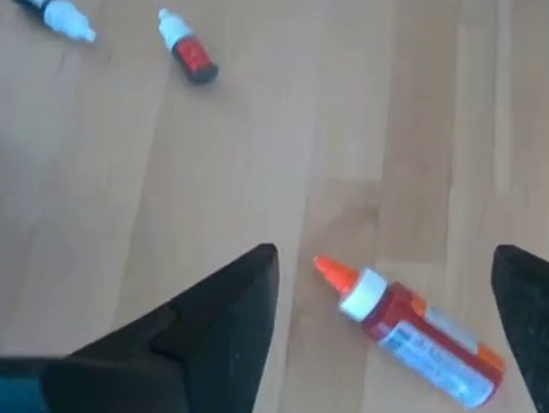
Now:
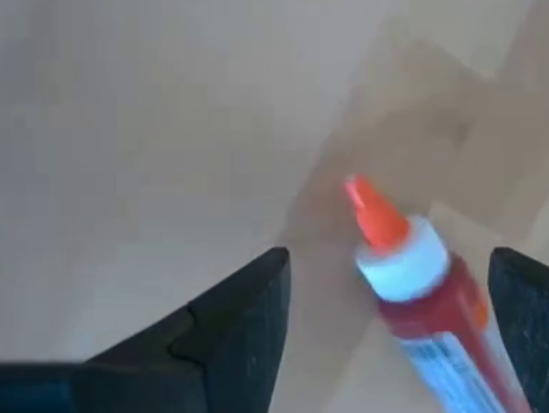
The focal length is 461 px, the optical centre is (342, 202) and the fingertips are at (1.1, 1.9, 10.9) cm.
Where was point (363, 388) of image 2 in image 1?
[379, 392]
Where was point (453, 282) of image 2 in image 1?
[393, 293]
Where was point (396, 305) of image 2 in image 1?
[366, 320]
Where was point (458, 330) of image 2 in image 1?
[406, 317]
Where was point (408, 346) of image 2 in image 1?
[384, 343]
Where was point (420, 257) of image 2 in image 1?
[367, 286]
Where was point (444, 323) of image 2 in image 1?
[396, 317]
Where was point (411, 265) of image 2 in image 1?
[364, 292]
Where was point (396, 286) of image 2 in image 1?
[362, 309]
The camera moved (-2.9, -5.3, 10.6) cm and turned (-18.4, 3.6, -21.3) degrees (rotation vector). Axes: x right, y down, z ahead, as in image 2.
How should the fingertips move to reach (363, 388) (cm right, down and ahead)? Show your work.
Same point in image 1: (379, 392)
Lens distortion: small
With the camera's turn undone = (379, 392) rotated by (18.4, -3.6, 21.3) degrees = (309, 233)
Shift in y = 233 - 388 = -155 px
Pixels from centre = 233 - 202 = 31 px
Depth = (focal length · move down - pixels from centre · move ahead) / shift = (461 · (-5.3) - 31 · 10.6) / (-155) = (-2443.3 - 328.6) / (-155) = -2771.9 / (-155) = 17.9 cm
Right of the camera = (x - centre x) · depth / focal length = (363 - 342) · 17.9 / 461 = 0.8 cm
Down from the camera = (y - centre y) · depth / focal length = (388 - 202) · 17.9 / 461 = 7.2 cm
Offset = (right, down, depth) - fingertips = (0.8, 7.2, 17.9) - (1.1, 1.9, 10.9) = (-0.3, 5.3, 7.0) cm
Between the fingers? no
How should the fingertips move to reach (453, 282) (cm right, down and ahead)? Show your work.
Same point in image 1: (393, 293)
Lens distortion: small
With the camera's turn undone = (393, 293) rotated by (18.4, -3.6, 21.3) degrees = (355, 154)
Shift in y = 154 - 282 = -128 px
Pixels from centre = 154 - 202 = -48 px
Depth = (focal length · move down - pixels from centre · move ahead) / shift = (461 · (-5.3) - (-48) · 10.6) / (-128) = (-2443.3 - (-508.8)) / (-128) = -1934.5 / (-128) = 15.1 cm
Right of the camera = (x - centre x) · depth / focal length = (453 - 342) · 15.1 / 461 = 3.6 cm
Down from the camera = (y - centre y) · depth / focal length = (282 - 202) · 15.1 / 461 = 2.6 cm
Offset = (right, down, depth) - fingertips = (3.6, 2.6, 15.1) - (1.1, 1.9, 10.9) = (2.5, 0.7, 4.2) cm
Between the fingers? no
